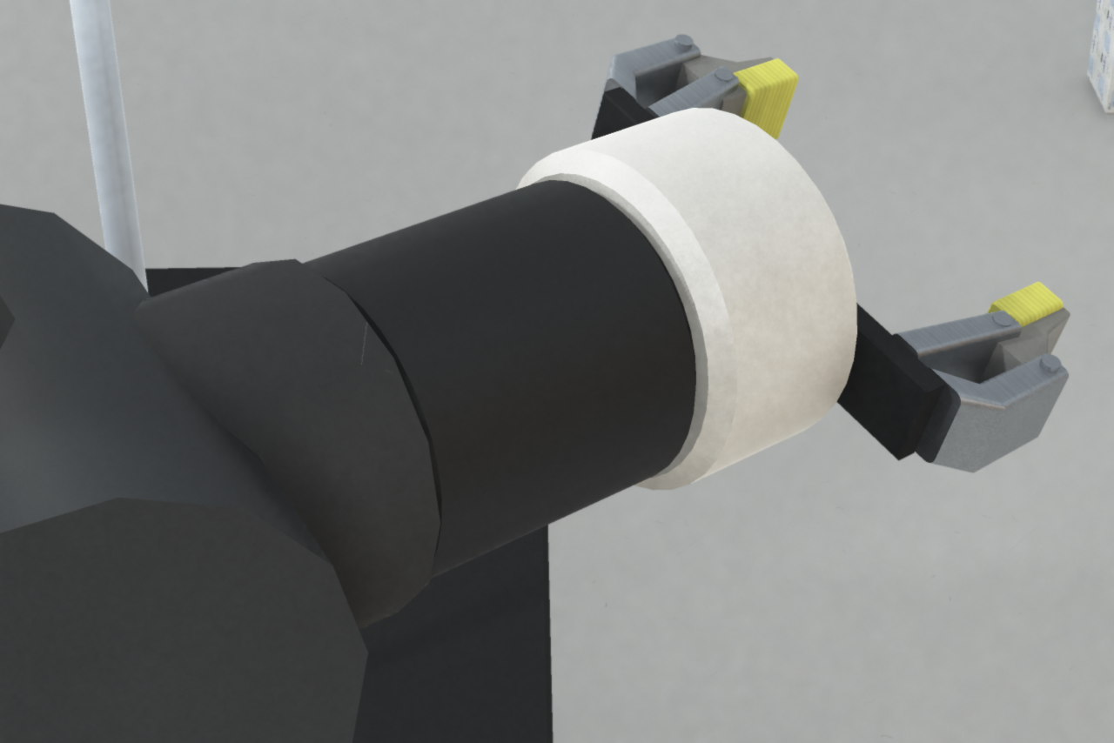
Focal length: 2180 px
Q: So how far away from us is the point at (1003, 265) in this picture (feet)? Write numbers in words.
A: Seven feet
Q: Please report the distance between the lens and the point at (875, 575). Use feet. Write numbers in words.
A: Six feet
Q: What is the distance between the camera and the point at (851, 252) (feet)? Write numbers in words.
A: Seven feet
Q: camera to the point at (169, 112) distance pls
Use feet. Write numbers in words.
A: Eight feet
Q: Which object has the greater depth, the point at (255, 652) or the point at (363, 67)?
A: The point at (363, 67)
Q: Give me the range from the camera to the point at (495, 41). Use feet. Write numbers in words.
A: Nine feet
Q: What's the spatial distance between the point at (255, 652) and the point at (875, 575) (feet)? Write numbers in words.
A: Five feet
